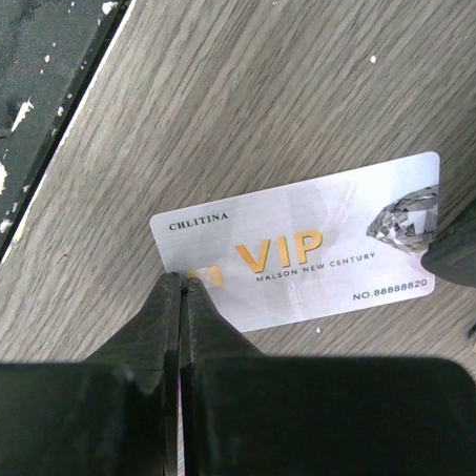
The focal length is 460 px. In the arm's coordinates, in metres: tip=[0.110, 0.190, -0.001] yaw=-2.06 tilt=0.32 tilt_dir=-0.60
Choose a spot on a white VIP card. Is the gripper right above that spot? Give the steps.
White VIP card: at (303, 250)
Going straight down, the gripper lands at: (181, 283)
Error right in the picture ≈ 0.038 m
Error up in the picture ≈ 0.014 m
Picture right, in the arm's axes = (cos(yaw), sin(yaw)) = (cos(-2.06), sin(-2.06)) = (-0.470, -0.883)
Picture up, in the arm's axes = (-sin(yaw), cos(yaw)) = (0.883, -0.470)
Move = error right × picture right + error up × picture up = 0.038 × (-0.470, -0.883) + 0.014 × (0.883, -0.470) = (-0.005, -0.040) m
Target = tip + move = (0.110, 0.190) + (-0.005, -0.040) = (0.105, 0.150) m
Length of the move = √((-0.005)² + (-0.040)²) = 0.040 m
Lined up (within 0.02 m)? 0.040 ≥ 0.02, so no
